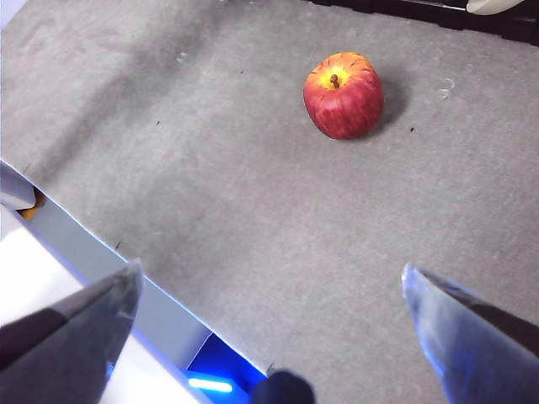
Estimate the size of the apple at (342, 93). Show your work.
Real size ≈ 7.5 cm
Edges: (325, 58), (363, 134)
Size in the image = √((363 − 325)² + (134 − 58)²) = 85 px
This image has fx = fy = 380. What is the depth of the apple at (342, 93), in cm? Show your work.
Distance from the camera = focal length × real size ÷ size in the image = 380 × 7.5 ÷ 85 = 33.5 cm
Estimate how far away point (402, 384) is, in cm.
28.4
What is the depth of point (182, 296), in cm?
37.3
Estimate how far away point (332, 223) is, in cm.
34.9
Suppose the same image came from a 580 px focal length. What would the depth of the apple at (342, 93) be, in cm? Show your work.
Distance from the camera = focal length × real size ÷ size in the image = 580 × 7.5 ÷ 85 = 51.2 cm
